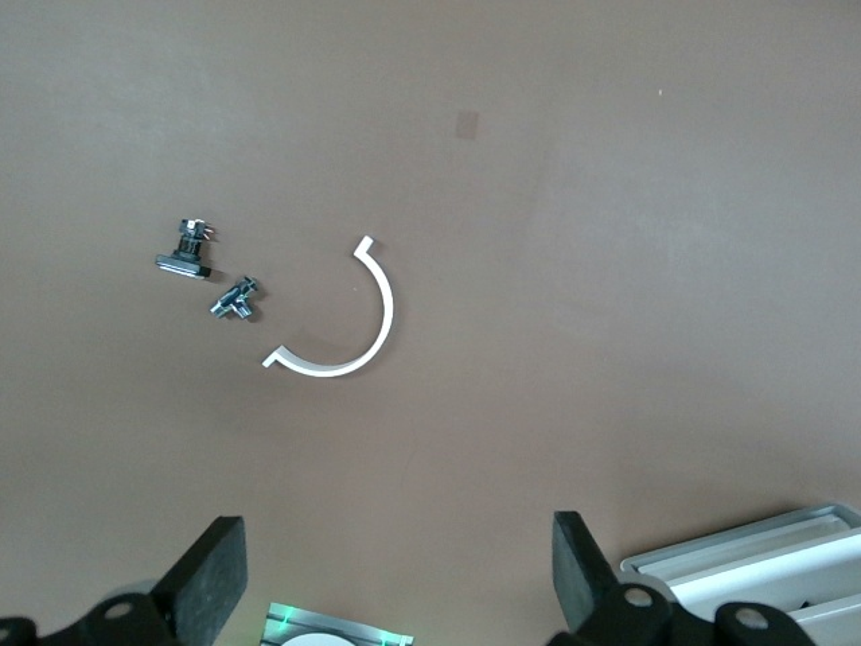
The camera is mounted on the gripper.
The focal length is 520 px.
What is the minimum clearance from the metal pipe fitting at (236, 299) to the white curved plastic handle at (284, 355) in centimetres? 5
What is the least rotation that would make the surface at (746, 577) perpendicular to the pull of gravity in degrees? 2
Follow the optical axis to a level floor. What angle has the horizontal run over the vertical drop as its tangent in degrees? 9
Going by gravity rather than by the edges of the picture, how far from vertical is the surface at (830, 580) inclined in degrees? 68
